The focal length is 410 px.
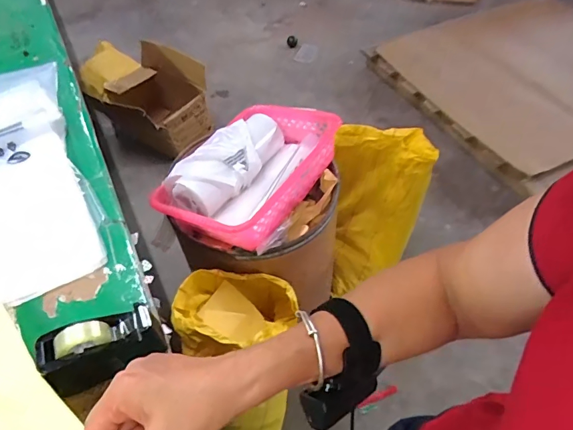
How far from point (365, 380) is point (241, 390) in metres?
0.13

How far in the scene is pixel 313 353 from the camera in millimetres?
318

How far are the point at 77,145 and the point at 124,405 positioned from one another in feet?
1.65

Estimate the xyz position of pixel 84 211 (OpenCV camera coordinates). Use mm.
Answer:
(-285, -4, 583)

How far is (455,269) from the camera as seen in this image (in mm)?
334

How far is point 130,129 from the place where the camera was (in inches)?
54.35

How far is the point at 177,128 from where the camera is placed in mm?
1383

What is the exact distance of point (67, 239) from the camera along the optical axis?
554 mm

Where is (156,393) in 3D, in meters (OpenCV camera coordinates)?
(-0.091, 0.125, 0.290)

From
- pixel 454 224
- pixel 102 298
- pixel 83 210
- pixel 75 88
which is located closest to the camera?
pixel 102 298

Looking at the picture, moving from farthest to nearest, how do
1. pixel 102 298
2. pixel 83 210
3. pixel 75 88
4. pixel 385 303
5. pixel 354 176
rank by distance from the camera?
pixel 354 176, pixel 75 88, pixel 83 210, pixel 102 298, pixel 385 303

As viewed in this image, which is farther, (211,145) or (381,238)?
(381,238)

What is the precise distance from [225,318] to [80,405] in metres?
0.36

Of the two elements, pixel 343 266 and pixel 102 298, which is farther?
pixel 343 266

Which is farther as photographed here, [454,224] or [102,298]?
[454,224]

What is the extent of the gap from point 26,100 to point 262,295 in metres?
0.55

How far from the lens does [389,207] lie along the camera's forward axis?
3.419 ft

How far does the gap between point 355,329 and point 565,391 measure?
16.6 cm

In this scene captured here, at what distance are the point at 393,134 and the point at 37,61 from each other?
2.543 feet

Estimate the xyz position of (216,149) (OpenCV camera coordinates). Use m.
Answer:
(-0.133, -0.124, 0.788)

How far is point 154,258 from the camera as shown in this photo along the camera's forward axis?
3.945ft

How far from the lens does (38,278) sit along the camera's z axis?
1.700ft

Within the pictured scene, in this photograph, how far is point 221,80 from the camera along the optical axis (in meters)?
1.66
